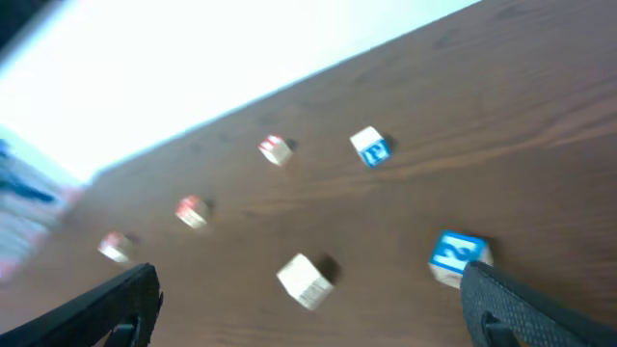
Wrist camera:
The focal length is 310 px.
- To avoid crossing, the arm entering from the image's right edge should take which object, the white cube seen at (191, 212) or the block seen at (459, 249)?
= the block
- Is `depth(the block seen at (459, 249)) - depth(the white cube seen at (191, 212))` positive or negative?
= negative
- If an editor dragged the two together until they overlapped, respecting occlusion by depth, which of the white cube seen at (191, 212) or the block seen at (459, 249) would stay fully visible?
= the block
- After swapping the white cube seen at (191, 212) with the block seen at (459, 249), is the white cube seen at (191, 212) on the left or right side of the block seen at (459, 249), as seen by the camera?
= right
